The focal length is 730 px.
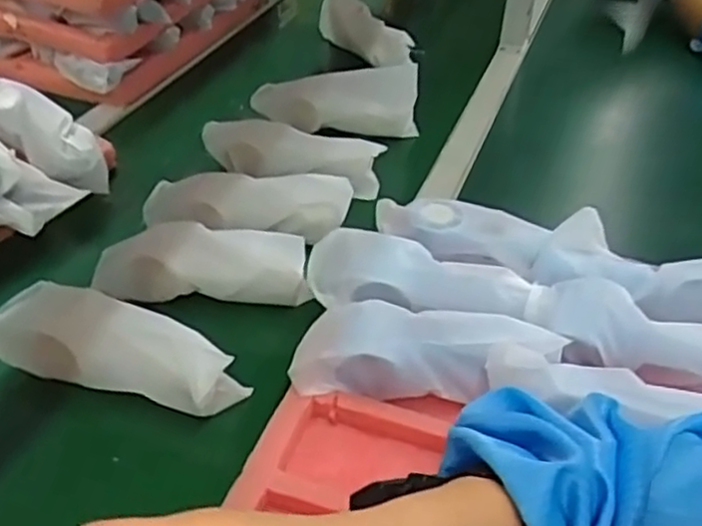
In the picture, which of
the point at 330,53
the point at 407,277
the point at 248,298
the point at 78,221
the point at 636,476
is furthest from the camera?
the point at 330,53

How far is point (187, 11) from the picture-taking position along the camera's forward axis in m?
1.004

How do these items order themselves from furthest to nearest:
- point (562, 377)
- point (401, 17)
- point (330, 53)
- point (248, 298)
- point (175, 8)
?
1. point (401, 17)
2. point (330, 53)
3. point (175, 8)
4. point (248, 298)
5. point (562, 377)

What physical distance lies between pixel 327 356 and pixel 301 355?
27 mm

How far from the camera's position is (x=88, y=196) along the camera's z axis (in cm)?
75.9

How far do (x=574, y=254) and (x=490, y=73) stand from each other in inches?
21.91

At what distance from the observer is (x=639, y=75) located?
1178 mm

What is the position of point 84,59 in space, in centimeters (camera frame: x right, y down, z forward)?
(-33.1, -25.3, 90.4)

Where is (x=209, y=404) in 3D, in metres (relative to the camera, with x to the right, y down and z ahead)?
(-0.108, 0.109, 0.560)

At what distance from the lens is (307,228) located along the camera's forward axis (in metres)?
0.719

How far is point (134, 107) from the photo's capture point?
97.0 cm

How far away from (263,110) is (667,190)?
0.734 metres

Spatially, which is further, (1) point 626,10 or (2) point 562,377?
(1) point 626,10

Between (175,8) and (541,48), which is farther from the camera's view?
(541,48)

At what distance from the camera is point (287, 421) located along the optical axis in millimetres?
540

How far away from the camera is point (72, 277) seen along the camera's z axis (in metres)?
0.799

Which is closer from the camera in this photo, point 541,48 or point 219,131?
point 219,131

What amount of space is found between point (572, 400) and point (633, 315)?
11.6 centimetres

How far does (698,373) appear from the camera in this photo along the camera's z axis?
1.791ft

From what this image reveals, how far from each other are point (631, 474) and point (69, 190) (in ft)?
1.918

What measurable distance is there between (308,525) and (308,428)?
0.280m

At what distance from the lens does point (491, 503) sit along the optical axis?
358 mm

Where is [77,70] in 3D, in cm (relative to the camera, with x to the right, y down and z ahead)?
(-34.6, -24.4, 92.3)
